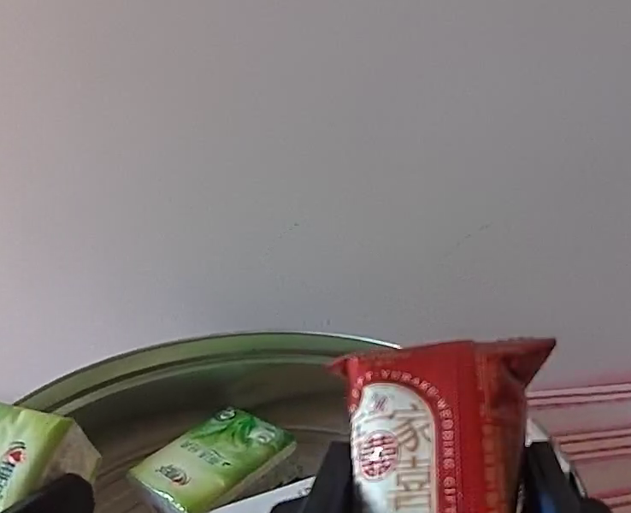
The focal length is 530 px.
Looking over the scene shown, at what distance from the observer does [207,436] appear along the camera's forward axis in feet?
0.767

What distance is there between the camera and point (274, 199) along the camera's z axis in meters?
0.279

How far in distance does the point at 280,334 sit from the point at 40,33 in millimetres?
229

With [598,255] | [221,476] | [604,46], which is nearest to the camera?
[221,476]

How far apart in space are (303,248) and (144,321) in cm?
11.1

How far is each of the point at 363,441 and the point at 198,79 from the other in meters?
0.223

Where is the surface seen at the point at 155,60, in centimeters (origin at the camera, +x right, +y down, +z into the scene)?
(-9.1, -10.6, 26.2)

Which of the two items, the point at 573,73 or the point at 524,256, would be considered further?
the point at 524,256

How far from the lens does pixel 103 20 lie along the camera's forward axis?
0.257 meters

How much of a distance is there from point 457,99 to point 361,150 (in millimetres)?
56

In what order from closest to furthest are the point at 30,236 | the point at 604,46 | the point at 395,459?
the point at 395,459
the point at 604,46
the point at 30,236

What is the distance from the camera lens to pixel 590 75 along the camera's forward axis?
0.786 feet

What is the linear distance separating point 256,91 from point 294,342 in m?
0.129

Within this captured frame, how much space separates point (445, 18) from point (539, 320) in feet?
0.584

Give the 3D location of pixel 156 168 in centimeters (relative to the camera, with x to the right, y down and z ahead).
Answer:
(-8.9, -4.9, 28.0)

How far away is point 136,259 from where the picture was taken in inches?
11.71

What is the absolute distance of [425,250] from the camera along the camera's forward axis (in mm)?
278

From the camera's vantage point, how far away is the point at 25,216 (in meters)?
0.297

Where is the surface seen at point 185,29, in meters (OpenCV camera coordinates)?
(-0.074, -0.120, 0.256)

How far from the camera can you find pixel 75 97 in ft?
0.893

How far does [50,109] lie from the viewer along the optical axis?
0.275m

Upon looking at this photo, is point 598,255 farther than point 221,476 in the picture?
Yes

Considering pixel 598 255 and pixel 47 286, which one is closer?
pixel 598 255
